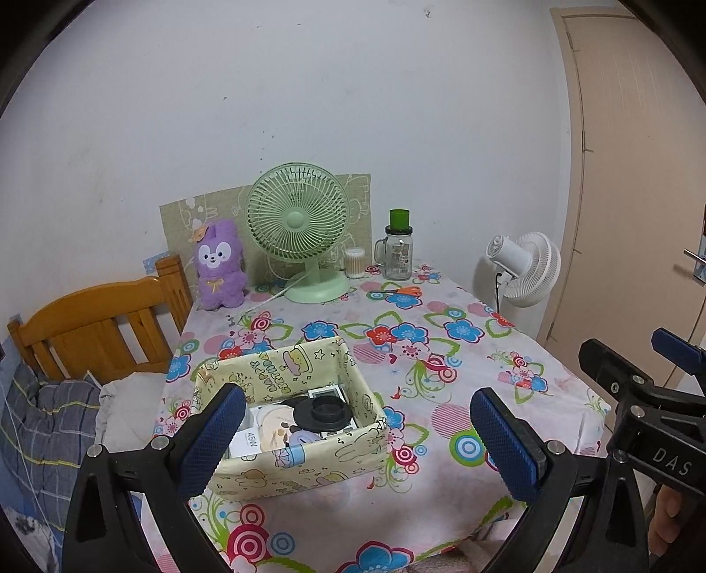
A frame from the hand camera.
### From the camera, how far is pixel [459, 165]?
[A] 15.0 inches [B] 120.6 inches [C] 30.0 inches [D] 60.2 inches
C

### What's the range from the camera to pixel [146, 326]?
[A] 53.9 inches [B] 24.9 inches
B

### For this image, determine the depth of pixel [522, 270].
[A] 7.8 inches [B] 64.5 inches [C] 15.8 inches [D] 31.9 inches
D

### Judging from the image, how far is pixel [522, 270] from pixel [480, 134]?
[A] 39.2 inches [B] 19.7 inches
B

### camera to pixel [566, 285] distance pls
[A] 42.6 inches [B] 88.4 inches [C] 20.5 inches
A

